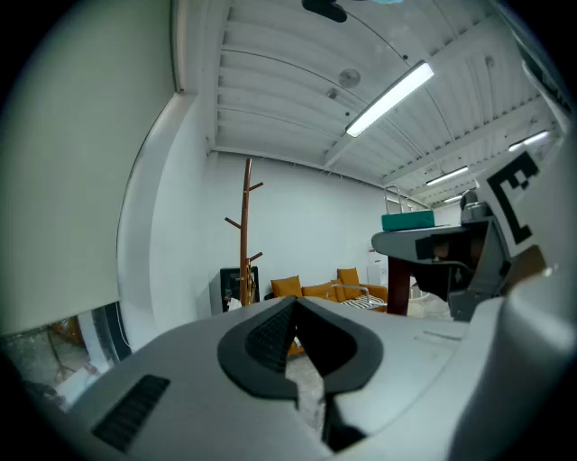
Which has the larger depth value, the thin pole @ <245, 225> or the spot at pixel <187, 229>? the spot at pixel <187, 229>
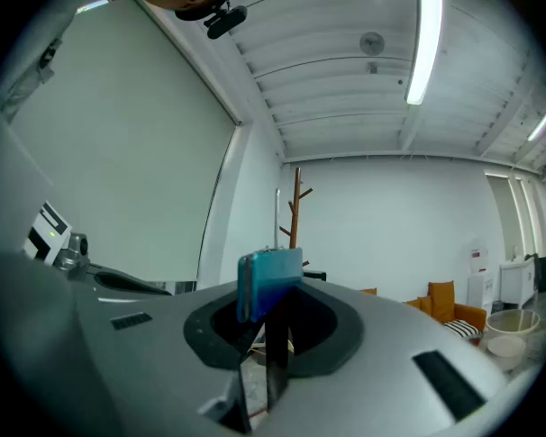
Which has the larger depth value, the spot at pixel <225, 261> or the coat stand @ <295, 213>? the spot at pixel <225, 261>
